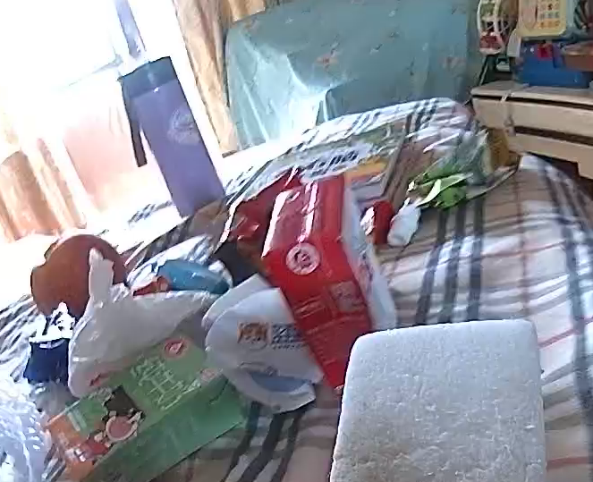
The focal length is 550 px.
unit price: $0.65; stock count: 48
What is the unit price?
The unit price is $0.65.
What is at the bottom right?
A white foam block
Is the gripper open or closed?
The gripper's fingers can't be made out, so it's not possible to tell.
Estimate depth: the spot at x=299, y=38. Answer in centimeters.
Around 206.1 centimeters
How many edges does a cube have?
Twelve edges
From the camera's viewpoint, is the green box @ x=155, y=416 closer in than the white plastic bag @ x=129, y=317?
Yes
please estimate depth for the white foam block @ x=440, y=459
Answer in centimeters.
Around 10.5 centimeters
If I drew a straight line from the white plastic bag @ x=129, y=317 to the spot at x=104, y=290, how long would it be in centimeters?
Around 2.3 centimeters
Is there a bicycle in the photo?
No, there is no bicycle in view.
